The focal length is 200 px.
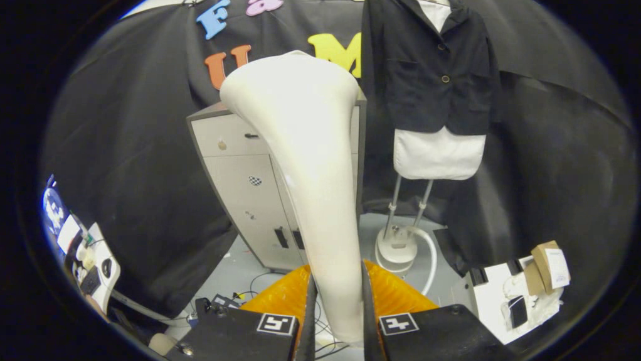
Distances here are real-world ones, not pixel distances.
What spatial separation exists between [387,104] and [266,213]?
581mm

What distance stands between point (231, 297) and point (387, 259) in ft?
3.000

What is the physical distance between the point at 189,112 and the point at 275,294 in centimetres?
120.7

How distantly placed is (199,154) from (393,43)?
0.698m

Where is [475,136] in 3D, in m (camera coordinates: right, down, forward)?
(0.480, -0.164, 0.483)

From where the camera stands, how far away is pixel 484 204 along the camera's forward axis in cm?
83.5

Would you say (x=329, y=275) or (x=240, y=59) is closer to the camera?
(x=329, y=275)

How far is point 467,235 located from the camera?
3.134ft

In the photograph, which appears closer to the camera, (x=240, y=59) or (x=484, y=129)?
(x=484, y=129)

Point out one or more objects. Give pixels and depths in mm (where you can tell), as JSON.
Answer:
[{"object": "white shirt", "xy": [438, 151], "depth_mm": 522}, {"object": "grey cabinet", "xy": [243, 193], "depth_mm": 661}, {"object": "pale hose", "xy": [434, 258]}, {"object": "small cardboard box", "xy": [547, 267]}, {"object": "dark jacket", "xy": [429, 60], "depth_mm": 395}]

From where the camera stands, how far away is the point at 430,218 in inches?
52.53

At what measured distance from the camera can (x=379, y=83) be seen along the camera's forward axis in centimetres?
49.2

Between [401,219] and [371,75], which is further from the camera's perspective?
[401,219]

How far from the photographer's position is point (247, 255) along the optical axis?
45.26 inches

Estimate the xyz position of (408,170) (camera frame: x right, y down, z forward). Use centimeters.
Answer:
(26.9, -3.6, 57.9)

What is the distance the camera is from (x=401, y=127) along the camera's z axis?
0.509m

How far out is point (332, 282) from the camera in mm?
104

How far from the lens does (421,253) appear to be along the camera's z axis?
111.2 cm
